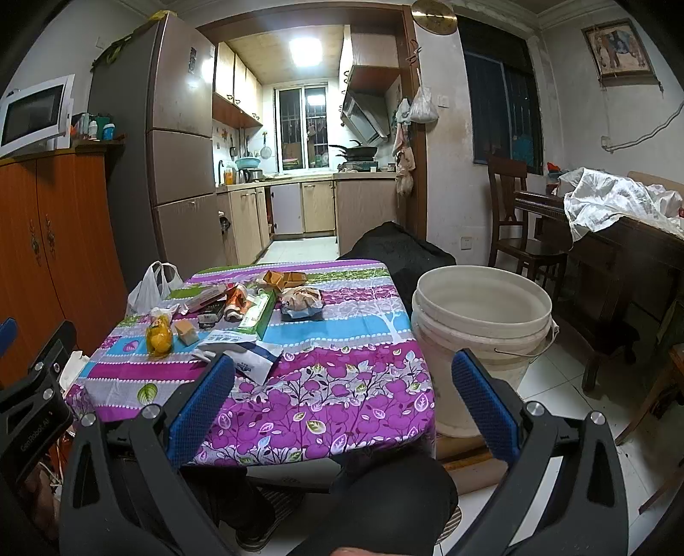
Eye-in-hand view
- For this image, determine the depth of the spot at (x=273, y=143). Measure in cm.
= 330
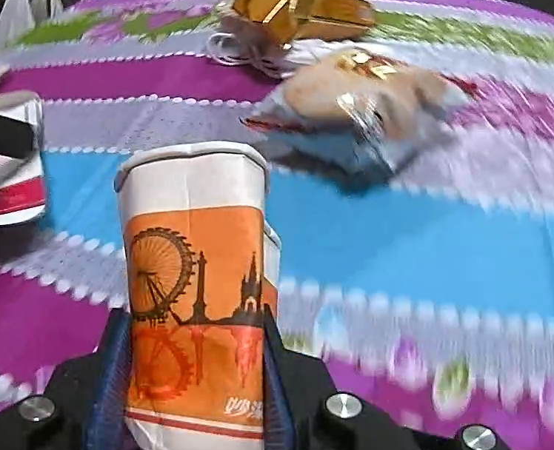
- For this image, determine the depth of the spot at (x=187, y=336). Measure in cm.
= 10
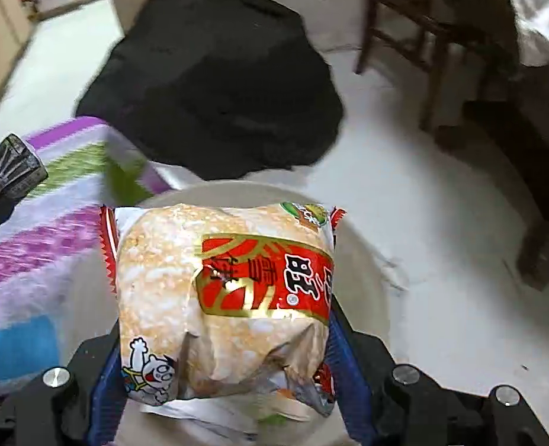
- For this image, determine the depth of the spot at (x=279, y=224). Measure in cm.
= 10
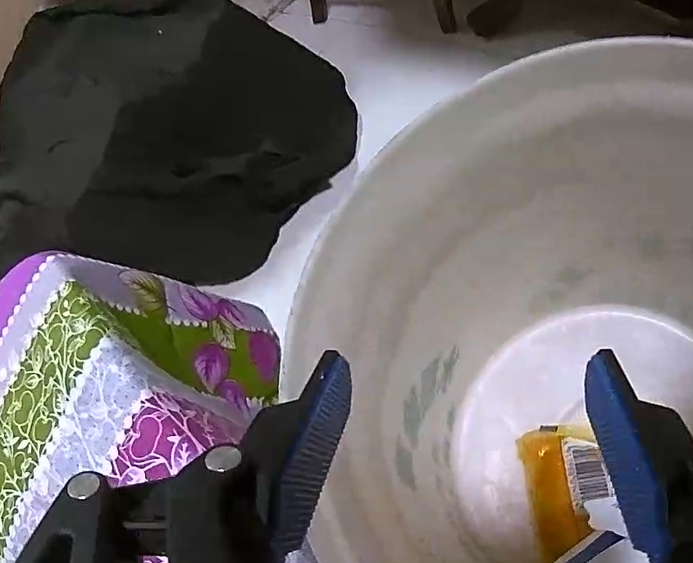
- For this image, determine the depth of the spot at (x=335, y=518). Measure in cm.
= 13
